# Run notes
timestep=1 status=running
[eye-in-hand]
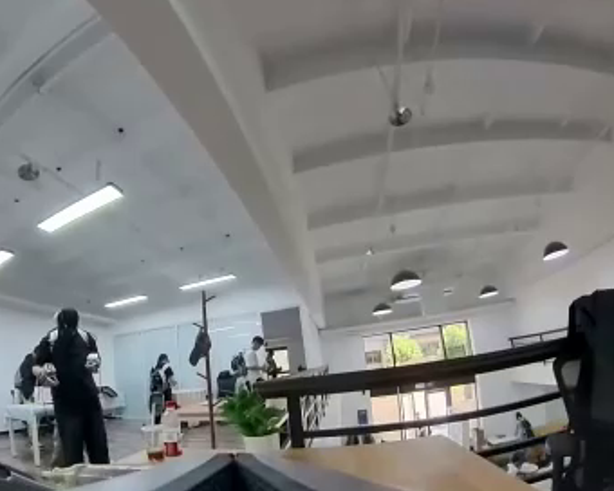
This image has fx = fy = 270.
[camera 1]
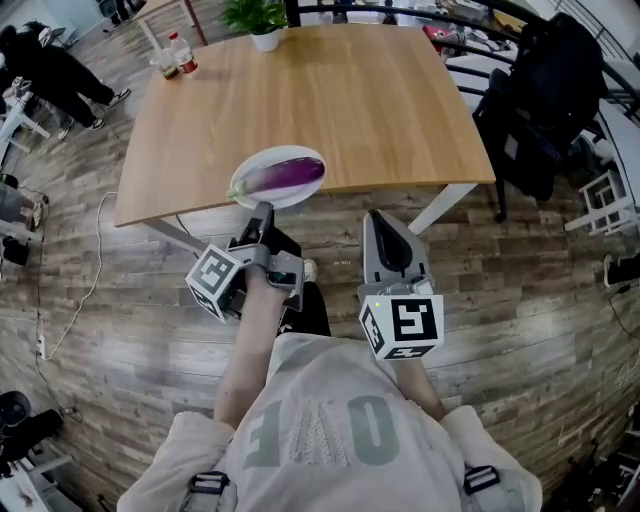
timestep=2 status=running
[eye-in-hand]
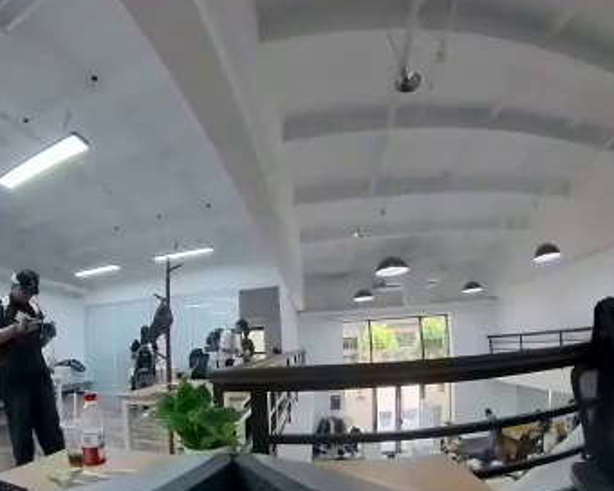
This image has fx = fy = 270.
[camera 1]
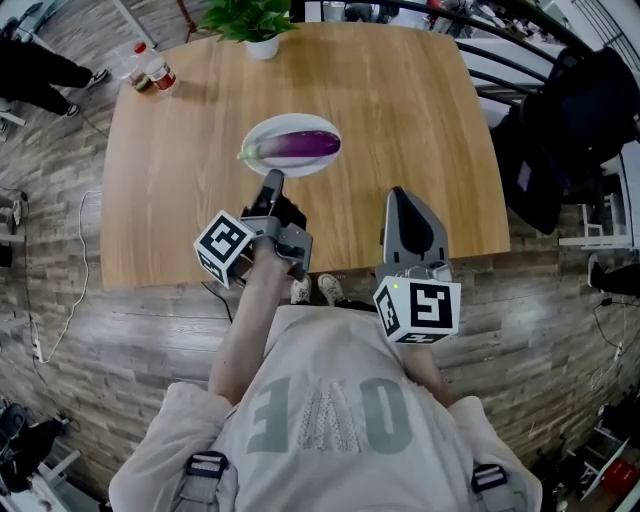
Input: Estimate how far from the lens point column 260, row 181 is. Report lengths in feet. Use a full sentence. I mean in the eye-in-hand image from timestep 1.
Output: Measured from the camera, point column 260, row 181 is 5.1 ft away.
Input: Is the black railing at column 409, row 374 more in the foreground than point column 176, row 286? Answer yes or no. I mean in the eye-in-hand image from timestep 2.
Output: yes
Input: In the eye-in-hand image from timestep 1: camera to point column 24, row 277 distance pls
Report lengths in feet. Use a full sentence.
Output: The depth of point column 24, row 277 is 12.3 ft.
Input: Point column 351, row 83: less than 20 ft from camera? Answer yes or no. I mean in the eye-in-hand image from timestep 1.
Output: yes
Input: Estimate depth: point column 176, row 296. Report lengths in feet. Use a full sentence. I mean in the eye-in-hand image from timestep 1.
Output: Along the camera's viewing axis, point column 176, row 296 is 18.9 ft out.
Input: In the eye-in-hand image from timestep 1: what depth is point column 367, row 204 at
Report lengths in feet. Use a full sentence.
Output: Measured from the camera, point column 367, row 204 is 16.1 ft away.
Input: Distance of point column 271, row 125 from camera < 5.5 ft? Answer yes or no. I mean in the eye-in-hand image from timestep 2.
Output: no
